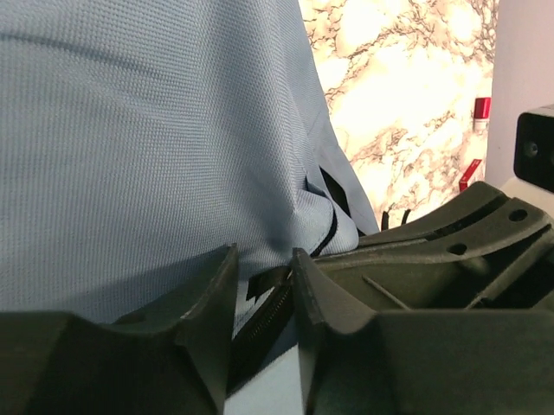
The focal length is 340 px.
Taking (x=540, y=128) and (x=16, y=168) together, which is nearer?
(x=16, y=168)

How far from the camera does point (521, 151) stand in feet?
0.64

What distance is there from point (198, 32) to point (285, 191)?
6.3 centimetres

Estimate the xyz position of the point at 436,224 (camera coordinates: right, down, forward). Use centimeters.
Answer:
(8.4, 0.7, 18.1)

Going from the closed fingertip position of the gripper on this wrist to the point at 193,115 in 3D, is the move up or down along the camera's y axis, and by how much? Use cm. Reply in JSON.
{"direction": "up", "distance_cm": 5.2}

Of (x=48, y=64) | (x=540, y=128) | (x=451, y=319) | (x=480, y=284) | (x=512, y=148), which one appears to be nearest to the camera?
(x=451, y=319)

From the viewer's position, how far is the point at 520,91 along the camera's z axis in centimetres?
59.4

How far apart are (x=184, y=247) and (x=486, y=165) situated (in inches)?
28.45

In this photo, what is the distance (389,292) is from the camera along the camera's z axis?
164 millimetres

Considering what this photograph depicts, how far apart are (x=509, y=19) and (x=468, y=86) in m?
0.16

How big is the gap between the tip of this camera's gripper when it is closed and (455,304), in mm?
98

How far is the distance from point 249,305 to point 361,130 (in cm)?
26.9

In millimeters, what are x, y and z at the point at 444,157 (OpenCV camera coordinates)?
(253, -83, 519)

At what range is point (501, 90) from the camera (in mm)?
612

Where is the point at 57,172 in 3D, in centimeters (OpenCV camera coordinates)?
(-6.1, -1.1, 9.2)

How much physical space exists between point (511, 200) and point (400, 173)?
27.7 centimetres

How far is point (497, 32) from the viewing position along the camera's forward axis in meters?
0.58

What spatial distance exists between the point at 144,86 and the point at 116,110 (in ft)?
0.04

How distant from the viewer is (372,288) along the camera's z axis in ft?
0.53

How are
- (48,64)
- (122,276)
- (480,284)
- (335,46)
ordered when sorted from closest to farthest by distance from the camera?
(48,64), (122,276), (480,284), (335,46)

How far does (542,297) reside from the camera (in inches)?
6.10

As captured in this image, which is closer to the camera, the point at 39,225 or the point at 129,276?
the point at 39,225

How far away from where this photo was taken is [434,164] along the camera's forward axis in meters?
0.50

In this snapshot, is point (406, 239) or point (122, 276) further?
point (406, 239)

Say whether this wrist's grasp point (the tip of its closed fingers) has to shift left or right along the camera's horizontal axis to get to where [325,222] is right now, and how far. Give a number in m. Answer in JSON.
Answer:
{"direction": "right", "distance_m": 0.028}

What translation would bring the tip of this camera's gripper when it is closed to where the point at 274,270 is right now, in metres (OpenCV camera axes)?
(0.004, 0.008, 0.010)

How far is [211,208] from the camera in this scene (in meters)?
0.13
